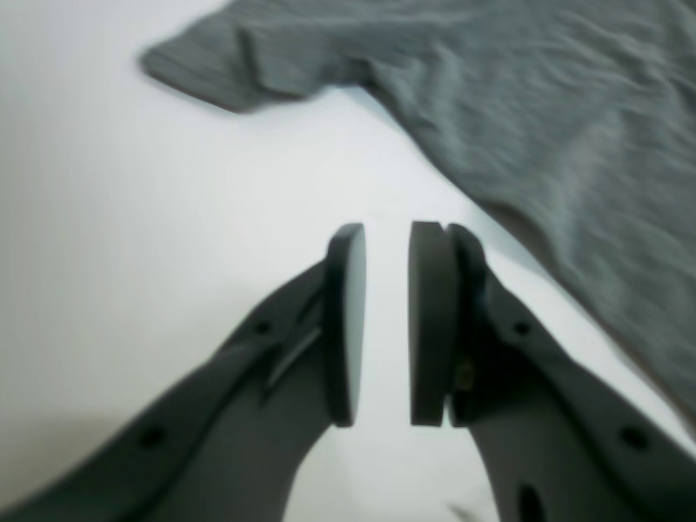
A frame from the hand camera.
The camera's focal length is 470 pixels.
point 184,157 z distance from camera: 11.2 inches
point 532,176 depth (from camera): 9.6 inches
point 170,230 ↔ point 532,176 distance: 7.5 inches
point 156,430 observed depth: 2.6 inches
